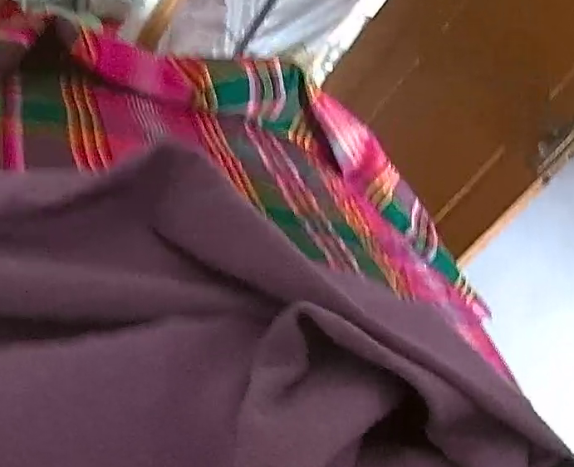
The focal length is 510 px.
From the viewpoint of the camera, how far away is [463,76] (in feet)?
4.75

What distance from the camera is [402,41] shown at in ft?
5.62

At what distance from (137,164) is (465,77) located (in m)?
1.44

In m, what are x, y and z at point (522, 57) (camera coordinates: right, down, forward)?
(0.652, -0.536, 1.282)

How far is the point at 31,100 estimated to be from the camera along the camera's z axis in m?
0.35

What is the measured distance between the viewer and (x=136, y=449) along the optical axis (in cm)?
14.8

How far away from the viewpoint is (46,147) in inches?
12.39

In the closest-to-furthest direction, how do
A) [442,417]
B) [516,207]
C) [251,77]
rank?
1. [442,417]
2. [251,77]
3. [516,207]

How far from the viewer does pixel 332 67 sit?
6.621 ft

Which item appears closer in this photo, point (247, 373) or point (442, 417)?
point (442, 417)

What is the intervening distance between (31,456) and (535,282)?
4.926 feet

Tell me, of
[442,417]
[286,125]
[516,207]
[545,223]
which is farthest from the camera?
[545,223]

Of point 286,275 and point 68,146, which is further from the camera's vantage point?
point 68,146

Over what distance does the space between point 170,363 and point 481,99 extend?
141.1 cm

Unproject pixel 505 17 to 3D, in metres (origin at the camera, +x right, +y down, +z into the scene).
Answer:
(0.650, -0.700, 1.363)

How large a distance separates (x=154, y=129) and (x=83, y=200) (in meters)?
0.22

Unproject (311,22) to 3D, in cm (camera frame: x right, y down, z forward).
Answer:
(10.4, -82.9, 186.5)

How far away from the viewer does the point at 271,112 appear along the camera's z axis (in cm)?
53.0

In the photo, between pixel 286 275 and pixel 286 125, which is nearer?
pixel 286 275

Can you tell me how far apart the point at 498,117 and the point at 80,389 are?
1.38 meters

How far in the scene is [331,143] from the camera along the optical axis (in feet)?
1.82

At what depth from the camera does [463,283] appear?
55.0 centimetres
